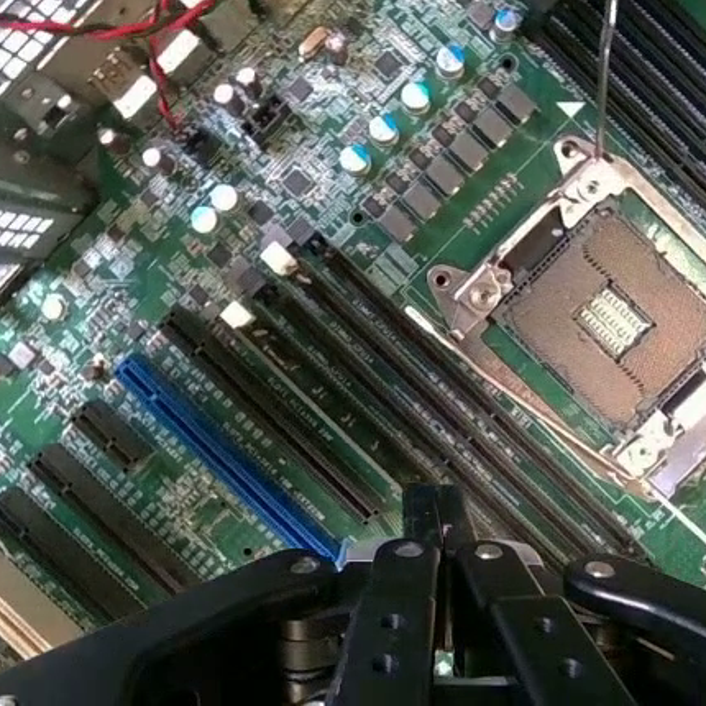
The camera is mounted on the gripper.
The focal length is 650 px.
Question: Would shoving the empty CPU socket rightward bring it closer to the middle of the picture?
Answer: No

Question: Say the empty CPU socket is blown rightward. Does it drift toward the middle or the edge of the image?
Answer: The edge

